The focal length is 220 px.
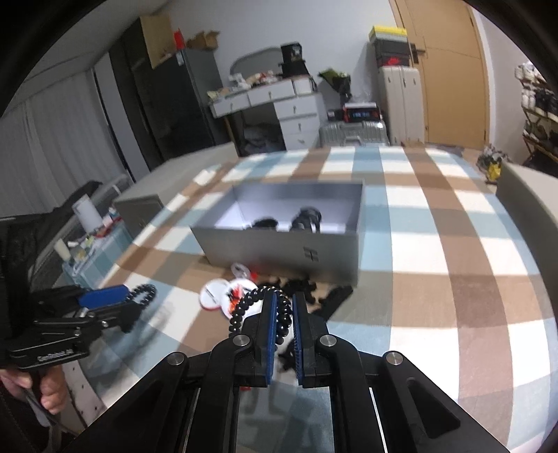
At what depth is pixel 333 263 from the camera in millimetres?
188

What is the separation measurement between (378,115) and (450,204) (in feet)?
4.029

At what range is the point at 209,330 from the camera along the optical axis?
19.5cm

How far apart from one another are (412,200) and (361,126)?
47.32 inches

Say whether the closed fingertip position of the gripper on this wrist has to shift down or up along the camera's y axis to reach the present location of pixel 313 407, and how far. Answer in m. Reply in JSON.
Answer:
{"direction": "down", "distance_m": 0.084}

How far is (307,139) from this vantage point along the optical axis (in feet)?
5.403

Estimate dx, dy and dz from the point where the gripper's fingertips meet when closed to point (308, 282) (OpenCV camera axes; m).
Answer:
(0.021, 0.003, 0.077)

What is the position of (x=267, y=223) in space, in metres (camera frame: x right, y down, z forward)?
(-0.020, -0.021, 0.249)

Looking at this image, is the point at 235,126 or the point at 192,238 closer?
the point at 192,238

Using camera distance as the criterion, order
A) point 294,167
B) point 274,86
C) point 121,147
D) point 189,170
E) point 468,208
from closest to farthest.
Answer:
point 468,208
point 294,167
point 189,170
point 274,86
point 121,147

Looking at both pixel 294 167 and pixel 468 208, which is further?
pixel 294 167

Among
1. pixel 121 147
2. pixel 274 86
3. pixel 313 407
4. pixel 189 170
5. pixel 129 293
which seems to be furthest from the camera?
pixel 121 147

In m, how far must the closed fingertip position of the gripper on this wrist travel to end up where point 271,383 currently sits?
0.078

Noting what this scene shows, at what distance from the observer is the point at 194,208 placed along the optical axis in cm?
43.6

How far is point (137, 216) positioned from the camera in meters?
0.601

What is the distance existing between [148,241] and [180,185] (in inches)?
8.37

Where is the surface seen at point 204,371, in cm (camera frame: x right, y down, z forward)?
(-2.9, 4.7, 6.5)

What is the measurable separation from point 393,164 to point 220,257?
15.18 inches

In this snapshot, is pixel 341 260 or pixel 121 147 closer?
pixel 341 260

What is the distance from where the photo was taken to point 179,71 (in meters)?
1.370

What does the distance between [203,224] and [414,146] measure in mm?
1490

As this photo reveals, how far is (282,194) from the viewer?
276 mm

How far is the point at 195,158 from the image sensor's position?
685mm

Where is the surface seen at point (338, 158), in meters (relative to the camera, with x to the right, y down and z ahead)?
(0.127, -0.201, 0.475)

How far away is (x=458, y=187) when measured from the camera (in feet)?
0.928

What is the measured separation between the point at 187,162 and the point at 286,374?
2.342 ft

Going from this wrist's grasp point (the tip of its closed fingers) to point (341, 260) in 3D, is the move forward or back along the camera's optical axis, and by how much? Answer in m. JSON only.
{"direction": "forward", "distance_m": 0.052}
